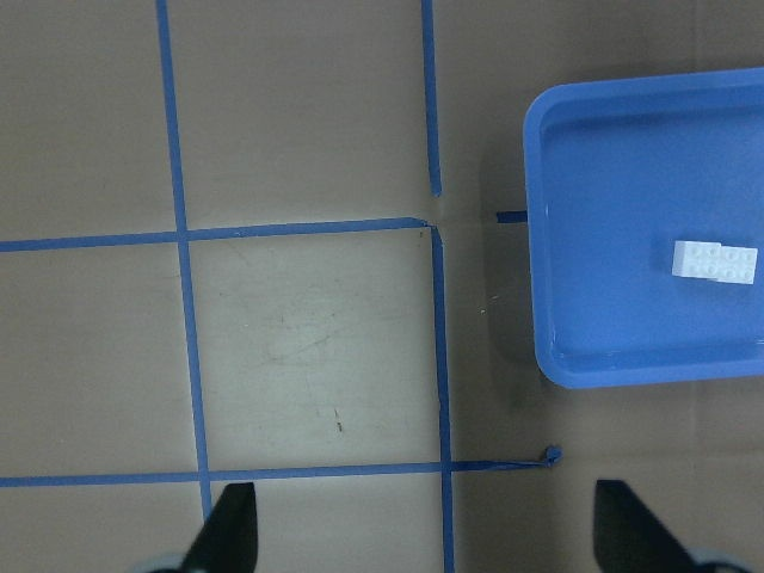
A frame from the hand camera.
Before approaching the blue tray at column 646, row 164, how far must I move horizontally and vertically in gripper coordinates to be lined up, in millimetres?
right: 223 mm / up: 131 mm
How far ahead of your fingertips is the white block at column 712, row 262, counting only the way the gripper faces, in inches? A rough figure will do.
14 in
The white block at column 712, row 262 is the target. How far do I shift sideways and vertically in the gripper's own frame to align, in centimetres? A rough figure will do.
right: 28 cm / up: 4 cm
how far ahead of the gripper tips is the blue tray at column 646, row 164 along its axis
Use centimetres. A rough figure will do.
36 cm
